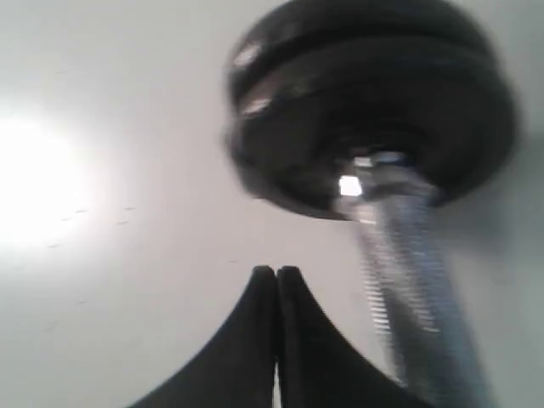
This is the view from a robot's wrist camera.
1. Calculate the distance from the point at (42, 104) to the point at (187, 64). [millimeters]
approximately 129 mm
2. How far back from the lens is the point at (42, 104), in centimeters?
approximately 30.9 cm
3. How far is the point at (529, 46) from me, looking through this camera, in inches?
approximately 6.7 in
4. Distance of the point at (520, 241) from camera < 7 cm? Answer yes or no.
no
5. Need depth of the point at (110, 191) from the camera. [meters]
approximately 0.253 m
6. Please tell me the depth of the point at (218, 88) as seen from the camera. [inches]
approximately 9.4 in
